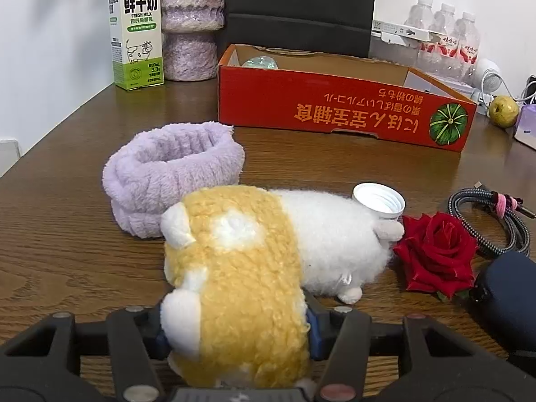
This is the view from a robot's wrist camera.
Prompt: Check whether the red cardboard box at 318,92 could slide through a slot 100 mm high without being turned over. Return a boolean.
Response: True

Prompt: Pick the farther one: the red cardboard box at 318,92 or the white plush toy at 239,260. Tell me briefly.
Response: That's the red cardboard box.

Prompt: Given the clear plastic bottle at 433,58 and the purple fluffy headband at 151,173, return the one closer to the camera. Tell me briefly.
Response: The closer one is the purple fluffy headband.

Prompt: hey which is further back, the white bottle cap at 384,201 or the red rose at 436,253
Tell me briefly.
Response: The more distant is the white bottle cap.

